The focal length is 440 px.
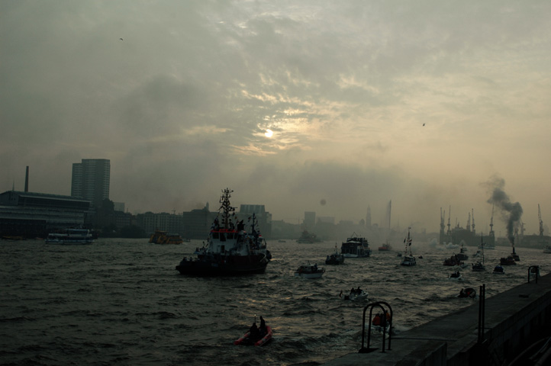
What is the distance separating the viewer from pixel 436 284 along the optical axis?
71625 millimetres

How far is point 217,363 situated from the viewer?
25422 millimetres

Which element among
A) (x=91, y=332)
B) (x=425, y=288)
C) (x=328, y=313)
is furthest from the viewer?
(x=425, y=288)

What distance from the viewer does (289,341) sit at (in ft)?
100

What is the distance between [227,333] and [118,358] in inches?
361

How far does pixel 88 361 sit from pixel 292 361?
473 inches

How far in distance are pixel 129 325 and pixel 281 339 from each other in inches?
501

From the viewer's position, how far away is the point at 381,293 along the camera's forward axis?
5669 centimetres

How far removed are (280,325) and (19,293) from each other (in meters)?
31.4

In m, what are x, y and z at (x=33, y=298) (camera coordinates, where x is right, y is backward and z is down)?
(-25.26, -45.59, 12.05)

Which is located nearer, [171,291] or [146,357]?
[146,357]

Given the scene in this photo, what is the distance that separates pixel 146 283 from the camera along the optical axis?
61.2 metres

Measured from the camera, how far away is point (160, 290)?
54.5m

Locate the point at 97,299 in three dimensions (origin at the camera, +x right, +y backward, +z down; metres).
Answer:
(-19.12, -46.94, 12.49)

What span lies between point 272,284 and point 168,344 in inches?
1439

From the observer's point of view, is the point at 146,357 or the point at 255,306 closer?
the point at 146,357

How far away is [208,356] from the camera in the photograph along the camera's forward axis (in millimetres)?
26844

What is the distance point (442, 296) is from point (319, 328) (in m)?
28.2

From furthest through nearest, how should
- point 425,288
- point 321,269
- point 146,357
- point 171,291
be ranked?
point 321,269
point 425,288
point 171,291
point 146,357

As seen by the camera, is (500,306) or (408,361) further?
(500,306)

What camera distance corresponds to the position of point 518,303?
2942 cm

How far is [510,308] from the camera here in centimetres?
2744

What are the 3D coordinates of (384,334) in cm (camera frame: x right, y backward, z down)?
(397, -1595, 552)
